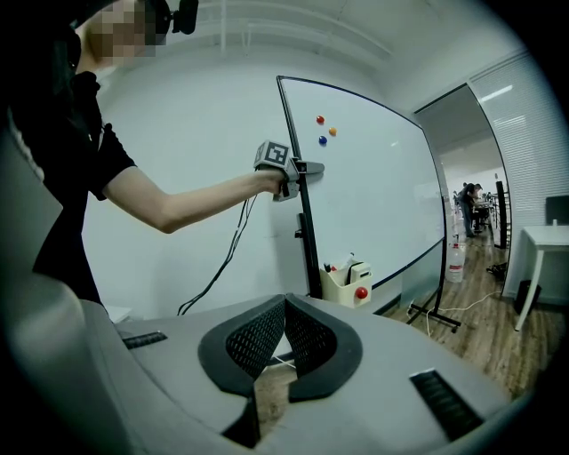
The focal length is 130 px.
- Where in the image can you see a frame post?
- (302, 173)
